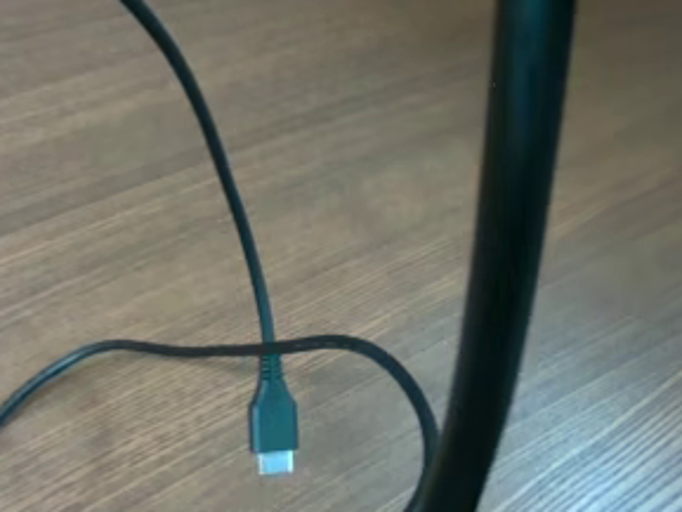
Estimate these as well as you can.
Point (218,168) is at a depth of forty-nine centimetres.
Point (614,204) is at a depth of fifty-five centimetres.
Point (279,173) is at a depth of fifty centimetres.
Point (74,237) is at a depth of forty-four centimetres.
Point (359,100) is at a depth of fifty-four centimetres.
Point (543,357) is at a depth of forty-seven centimetres.
The range from the camera to point (149,260) is forty-four centimetres.
